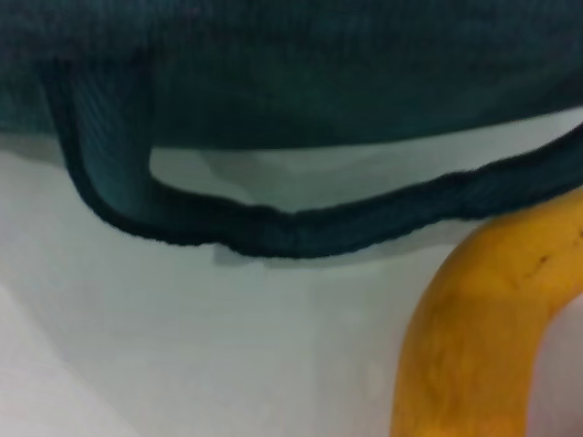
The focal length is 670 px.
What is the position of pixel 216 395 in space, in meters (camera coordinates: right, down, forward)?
(-0.022, 0.053, 0.201)

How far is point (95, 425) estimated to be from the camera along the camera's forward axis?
0.635ft

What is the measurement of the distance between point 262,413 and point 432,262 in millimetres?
74

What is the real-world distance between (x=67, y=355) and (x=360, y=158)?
111 millimetres

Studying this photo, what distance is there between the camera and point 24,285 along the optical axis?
0.668 feet

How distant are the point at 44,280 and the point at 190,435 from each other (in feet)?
0.21

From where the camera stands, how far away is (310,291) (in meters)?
0.21

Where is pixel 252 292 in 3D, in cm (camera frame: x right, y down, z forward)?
(-1.2, 2.4, 21.1)

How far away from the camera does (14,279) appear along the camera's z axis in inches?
8.02

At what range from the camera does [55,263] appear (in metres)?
0.21

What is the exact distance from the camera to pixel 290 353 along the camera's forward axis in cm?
20.8

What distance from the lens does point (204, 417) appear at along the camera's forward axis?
0.20 meters

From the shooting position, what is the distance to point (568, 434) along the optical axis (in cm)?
21.1

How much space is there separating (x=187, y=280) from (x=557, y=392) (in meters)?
0.12

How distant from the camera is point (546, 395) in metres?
0.21

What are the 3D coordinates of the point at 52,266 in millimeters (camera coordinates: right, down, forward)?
(-73, 15, 206)

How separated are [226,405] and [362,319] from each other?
1.95 inches

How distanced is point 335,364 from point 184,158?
8.2 cm
